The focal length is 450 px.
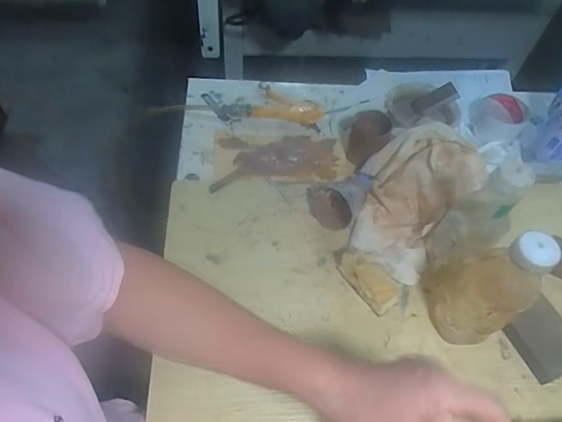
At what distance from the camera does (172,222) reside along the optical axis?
0.638m

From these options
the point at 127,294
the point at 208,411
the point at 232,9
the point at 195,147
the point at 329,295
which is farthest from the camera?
the point at 232,9

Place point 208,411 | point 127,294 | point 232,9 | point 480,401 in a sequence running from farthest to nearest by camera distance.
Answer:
point 232,9
point 208,411
point 127,294
point 480,401

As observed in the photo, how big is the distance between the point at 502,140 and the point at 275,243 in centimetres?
46.7

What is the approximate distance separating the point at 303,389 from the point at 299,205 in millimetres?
368

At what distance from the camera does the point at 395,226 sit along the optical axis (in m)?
0.651

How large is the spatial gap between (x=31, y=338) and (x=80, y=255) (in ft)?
0.245

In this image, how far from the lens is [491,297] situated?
46.5 centimetres

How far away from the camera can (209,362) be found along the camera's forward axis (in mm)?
377

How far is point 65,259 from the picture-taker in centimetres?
31.6

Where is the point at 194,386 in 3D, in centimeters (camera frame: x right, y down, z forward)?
(-9.9, 20.1, 51.1)

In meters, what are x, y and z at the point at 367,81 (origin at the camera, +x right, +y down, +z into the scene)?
(0.165, -0.246, 0.851)

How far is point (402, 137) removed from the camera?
0.673 m

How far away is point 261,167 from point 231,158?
0.178 ft

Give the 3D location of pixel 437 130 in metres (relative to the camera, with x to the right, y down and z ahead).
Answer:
(0.228, -0.117, 0.651)

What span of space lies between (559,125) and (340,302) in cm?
45.7

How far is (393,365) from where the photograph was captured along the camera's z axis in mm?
355

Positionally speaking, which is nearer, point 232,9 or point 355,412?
point 355,412

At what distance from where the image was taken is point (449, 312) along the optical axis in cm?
52.6

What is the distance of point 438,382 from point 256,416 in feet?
0.845

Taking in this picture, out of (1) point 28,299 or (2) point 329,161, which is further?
(2) point 329,161

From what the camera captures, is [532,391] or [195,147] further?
[195,147]

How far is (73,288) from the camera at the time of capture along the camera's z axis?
1.060 feet
